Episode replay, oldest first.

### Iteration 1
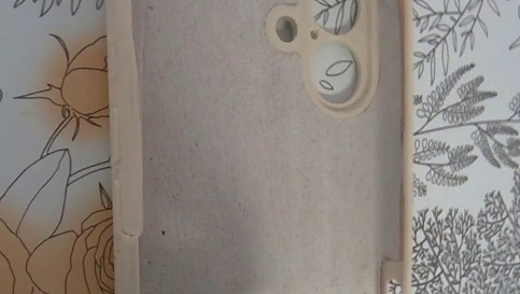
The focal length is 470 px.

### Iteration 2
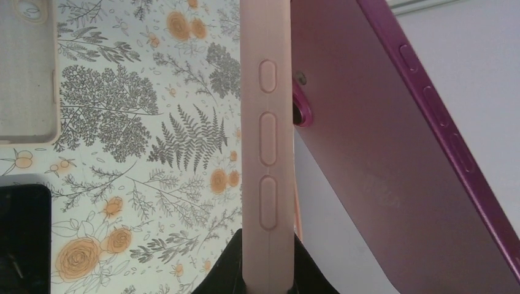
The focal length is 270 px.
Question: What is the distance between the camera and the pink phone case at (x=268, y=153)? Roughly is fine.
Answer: about 60 mm

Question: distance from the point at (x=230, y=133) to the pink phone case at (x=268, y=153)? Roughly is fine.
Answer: about 409 mm

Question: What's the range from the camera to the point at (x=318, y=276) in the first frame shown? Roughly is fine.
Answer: about 126 mm

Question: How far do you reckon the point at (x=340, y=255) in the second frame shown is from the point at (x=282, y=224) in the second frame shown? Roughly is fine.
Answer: about 704 mm

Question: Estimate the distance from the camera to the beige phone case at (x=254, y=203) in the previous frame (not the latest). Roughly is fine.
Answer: about 116 mm

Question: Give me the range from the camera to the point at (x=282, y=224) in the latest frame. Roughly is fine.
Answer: about 61 mm

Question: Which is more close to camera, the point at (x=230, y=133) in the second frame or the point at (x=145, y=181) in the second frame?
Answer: the point at (x=145, y=181) in the second frame

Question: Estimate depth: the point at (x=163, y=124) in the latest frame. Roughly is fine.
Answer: about 345 mm

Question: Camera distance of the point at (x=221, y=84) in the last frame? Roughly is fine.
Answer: about 445 mm

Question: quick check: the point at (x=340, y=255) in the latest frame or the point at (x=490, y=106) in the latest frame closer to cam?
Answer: the point at (x=490, y=106) in the latest frame

